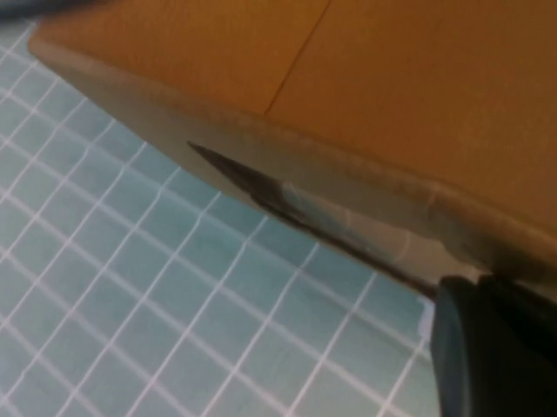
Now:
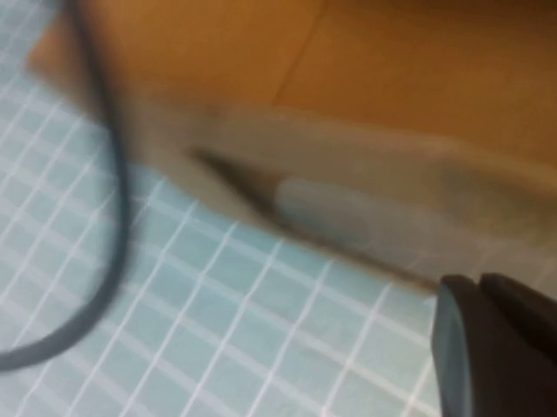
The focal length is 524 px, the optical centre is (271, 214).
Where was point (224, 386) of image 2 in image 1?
[217, 326]
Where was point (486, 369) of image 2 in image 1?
on the gripper
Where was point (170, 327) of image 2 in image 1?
[163, 265]
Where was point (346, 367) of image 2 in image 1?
[351, 313]
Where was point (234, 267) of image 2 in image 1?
[238, 208]
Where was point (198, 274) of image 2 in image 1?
[200, 212]
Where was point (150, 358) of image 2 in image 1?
[139, 296]
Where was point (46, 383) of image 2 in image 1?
[20, 315]
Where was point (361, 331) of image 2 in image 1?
[370, 278]
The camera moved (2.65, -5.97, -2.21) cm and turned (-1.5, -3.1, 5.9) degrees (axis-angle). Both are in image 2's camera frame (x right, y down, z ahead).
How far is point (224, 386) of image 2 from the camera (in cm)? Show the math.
Same point in image 1: (217, 326)
Lens distortion: small
Without the rotation = (217, 326) rotated by (1.5, 3.1, -5.9) degrees = (257, 315)
Parallax in y = 315 - 386 = -71 px
Pixels from centre = 315 - 214 = 101 px
Depth = (focal length · move down - pixels from centre · move ahead) / parallax = (524 · (-5.97) - 101 · (-2.21)) / (-71) = (-3128.28 - (-223.21)) / (-71) = -2905.07 / (-71) = 40.9 cm
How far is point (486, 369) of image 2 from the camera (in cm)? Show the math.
Same point in image 1: it moves with the camera, so can't triangulate
Depth by eye ≈ 5.2 cm
